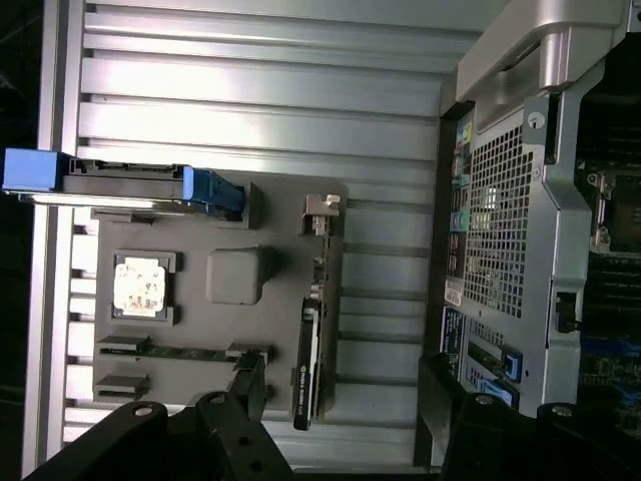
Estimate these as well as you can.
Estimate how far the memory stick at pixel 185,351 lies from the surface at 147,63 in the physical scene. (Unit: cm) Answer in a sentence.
Measured in 3D, the distance from the surface at 147,63 to the memory stick at pixel 185,351 is 25.6 cm.

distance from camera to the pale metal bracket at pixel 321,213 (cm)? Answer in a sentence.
The estimated depth of the pale metal bracket at pixel 321,213 from the camera is 22.9 cm.

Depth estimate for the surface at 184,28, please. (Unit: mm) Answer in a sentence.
From where the picture was taken, the surface at 184,28 is about 348 mm away.

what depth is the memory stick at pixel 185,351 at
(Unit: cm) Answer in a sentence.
Seen from the camera, the memory stick at pixel 185,351 lies at a depth of 33.9 cm.

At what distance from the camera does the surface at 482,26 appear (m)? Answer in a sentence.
From the lens, the surface at 482,26 is about 0.344 m away.

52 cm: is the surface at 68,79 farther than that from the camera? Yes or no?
No

